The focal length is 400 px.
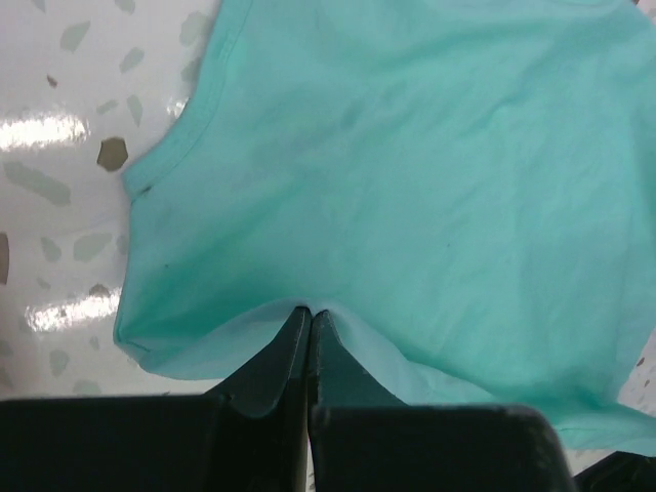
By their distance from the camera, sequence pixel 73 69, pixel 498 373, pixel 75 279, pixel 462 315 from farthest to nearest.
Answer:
1. pixel 498 373
2. pixel 462 315
3. pixel 75 279
4. pixel 73 69

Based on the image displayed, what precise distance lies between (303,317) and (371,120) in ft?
0.592

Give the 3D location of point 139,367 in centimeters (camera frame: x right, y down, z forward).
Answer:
(-12.3, 7.4, 25.0)

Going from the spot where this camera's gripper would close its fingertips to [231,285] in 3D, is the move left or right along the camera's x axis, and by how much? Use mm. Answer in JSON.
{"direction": "left", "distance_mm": 59}

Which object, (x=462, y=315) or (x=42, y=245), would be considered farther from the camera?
(x=462, y=315)

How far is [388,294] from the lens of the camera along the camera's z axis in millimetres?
310

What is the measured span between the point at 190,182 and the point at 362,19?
0.147 metres

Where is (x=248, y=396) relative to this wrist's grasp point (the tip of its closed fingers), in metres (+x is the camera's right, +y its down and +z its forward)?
(-0.007, 0.002, -0.076)

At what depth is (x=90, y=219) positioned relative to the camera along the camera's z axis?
0.218 m

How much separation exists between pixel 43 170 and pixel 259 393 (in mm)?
200

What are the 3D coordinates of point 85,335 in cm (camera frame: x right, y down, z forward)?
(-14.6, 5.1, 23.3)

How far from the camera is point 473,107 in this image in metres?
0.298

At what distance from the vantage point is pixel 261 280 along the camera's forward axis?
26.6cm

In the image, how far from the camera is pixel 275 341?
10.6 cm

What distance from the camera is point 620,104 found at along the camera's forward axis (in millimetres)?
361

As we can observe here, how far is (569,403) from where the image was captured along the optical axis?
440mm

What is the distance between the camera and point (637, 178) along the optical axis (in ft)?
1.306

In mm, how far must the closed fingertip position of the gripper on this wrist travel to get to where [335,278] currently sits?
140

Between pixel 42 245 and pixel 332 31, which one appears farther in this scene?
pixel 332 31

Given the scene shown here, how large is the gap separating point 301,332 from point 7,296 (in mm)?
193

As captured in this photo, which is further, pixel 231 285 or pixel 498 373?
pixel 498 373

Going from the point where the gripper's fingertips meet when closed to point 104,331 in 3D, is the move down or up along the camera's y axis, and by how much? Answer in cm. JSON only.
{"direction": "down", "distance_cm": 2.5}

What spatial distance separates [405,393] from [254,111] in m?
0.240

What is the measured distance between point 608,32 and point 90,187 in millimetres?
409

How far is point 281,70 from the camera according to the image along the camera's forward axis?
0.777ft

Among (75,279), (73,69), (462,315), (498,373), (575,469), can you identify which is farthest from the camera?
(575,469)

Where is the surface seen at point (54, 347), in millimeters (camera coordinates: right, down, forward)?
(-161, 57, 228)
